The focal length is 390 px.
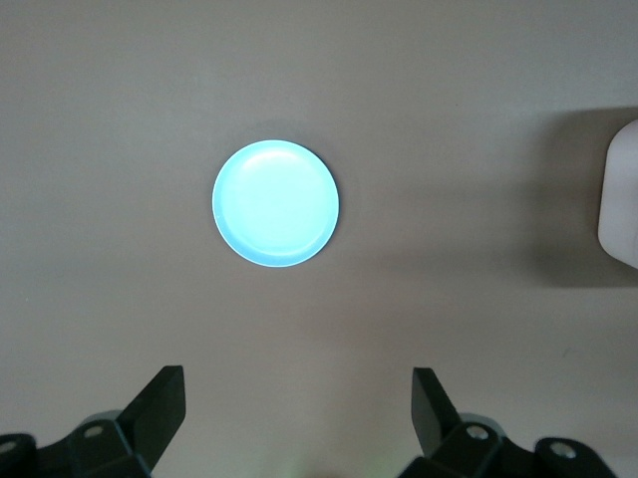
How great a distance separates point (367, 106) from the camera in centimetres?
53.9

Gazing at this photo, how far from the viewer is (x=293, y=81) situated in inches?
21.15

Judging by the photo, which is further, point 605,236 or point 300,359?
point 300,359

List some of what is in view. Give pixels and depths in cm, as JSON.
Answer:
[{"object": "glossy blue plate", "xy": [276, 204], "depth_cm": 57.3}]

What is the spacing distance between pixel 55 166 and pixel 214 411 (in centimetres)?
47.4

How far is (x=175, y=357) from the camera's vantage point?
2.127 feet

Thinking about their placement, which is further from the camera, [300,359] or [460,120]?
[300,359]

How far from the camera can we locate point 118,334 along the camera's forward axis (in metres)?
0.65

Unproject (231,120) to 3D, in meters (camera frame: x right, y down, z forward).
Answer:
(-0.130, -0.176, 0.555)

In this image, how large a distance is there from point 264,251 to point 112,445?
19.37 inches

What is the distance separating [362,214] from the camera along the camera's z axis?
1.886ft

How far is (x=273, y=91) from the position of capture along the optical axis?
0.54 meters

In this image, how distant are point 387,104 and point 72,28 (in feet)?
1.49

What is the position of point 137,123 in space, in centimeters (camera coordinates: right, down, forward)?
(-27.2, -17.6, 56.4)

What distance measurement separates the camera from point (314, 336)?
62.5 cm

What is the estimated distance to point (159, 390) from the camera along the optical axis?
5.12 inches

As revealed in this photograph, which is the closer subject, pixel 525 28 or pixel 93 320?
pixel 525 28

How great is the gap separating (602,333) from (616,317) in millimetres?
32
